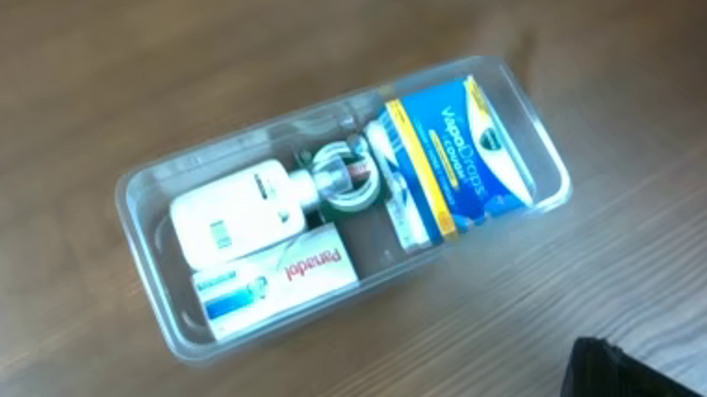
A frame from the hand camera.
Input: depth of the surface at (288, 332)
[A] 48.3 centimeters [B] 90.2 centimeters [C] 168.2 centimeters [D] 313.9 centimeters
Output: [A] 48.3 centimeters
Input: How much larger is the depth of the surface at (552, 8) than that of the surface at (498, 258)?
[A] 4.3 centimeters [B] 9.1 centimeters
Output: [B] 9.1 centimeters
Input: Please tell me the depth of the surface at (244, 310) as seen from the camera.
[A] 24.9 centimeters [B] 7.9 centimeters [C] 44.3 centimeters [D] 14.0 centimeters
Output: [C] 44.3 centimeters
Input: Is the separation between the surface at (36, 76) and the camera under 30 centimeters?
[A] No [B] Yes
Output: [A] No
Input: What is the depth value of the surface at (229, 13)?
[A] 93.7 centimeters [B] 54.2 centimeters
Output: [B] 54.2 centimeters
